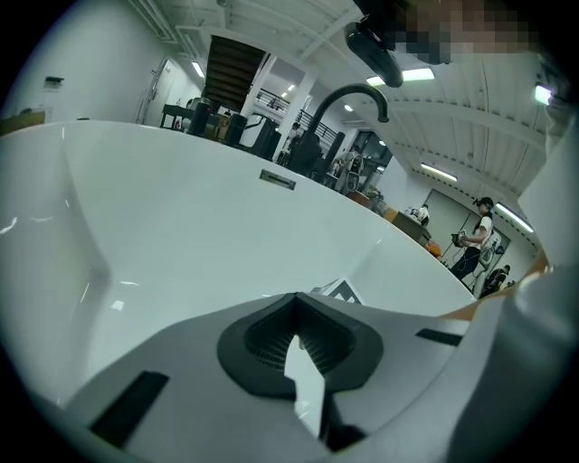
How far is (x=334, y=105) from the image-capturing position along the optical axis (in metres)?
6.235

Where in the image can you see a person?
[474, 245]

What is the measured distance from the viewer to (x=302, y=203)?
44.2 centimetres

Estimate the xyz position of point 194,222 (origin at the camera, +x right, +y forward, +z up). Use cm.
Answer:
(-26.1, 32.9, 1.8)

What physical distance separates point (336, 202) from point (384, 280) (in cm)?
57.9

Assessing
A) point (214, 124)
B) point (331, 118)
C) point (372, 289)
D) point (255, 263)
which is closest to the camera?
point (255, 263)

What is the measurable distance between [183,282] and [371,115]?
15.015 ft

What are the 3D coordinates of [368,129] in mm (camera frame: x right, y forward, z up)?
(4429, 6283, 5682)

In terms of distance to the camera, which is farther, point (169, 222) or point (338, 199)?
point (338, 199)

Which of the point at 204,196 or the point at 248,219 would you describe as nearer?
the point at 204,196

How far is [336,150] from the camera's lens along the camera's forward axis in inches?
16.52

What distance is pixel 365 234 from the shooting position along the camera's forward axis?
67.2 cm

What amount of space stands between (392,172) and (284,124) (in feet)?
17.463

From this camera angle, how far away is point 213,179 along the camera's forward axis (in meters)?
0.308

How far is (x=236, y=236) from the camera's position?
0.398 meters

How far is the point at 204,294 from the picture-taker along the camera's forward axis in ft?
1.375

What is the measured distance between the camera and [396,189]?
15.926 ft

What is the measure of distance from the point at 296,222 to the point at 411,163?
5.997 m
